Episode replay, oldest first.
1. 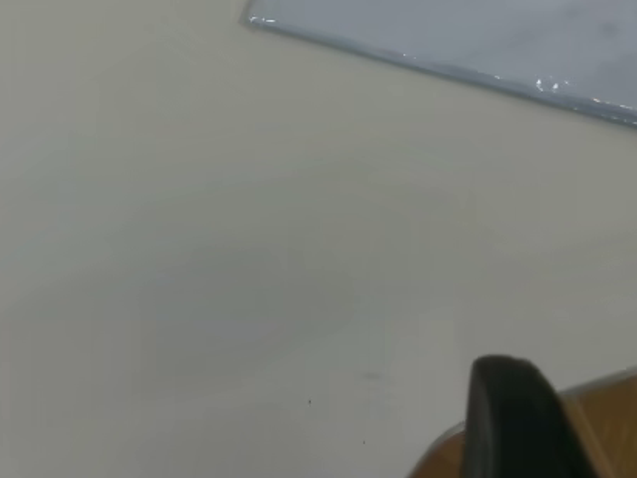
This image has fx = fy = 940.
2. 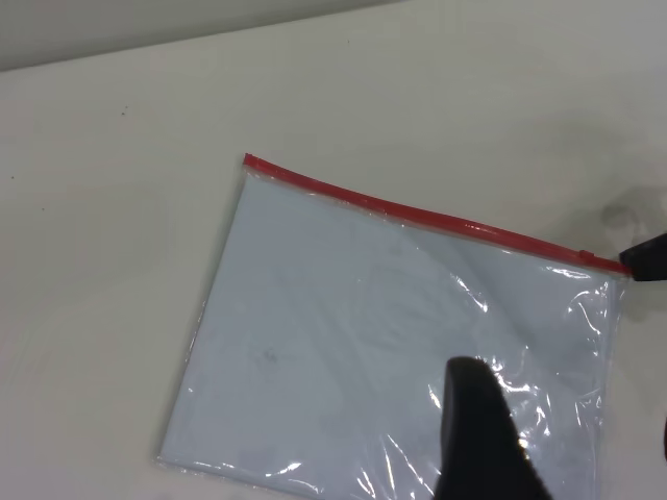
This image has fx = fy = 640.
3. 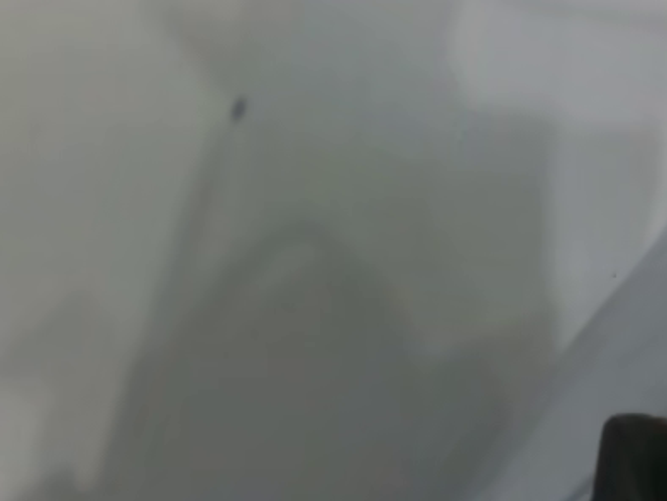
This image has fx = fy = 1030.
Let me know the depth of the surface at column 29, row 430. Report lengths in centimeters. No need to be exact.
24 centimeters

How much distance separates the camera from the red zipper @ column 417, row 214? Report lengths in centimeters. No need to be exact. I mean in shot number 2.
52 centimeters

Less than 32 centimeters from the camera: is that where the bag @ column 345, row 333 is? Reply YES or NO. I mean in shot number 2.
NO

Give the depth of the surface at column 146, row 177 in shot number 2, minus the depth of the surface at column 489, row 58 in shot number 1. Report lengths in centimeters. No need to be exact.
-9 centimeters

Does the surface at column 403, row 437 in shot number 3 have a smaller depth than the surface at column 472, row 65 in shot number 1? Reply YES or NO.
YES

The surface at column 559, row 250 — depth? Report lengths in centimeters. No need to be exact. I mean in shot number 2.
53 centimeters

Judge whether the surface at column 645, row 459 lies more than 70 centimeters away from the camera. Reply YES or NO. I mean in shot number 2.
NO

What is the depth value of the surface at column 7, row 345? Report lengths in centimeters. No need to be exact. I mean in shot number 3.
24 centimeters

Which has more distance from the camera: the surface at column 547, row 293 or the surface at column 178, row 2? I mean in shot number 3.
The surface at column 547, row 293

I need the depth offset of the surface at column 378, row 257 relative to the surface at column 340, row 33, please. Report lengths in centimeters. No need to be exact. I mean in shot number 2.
-9 centimeters

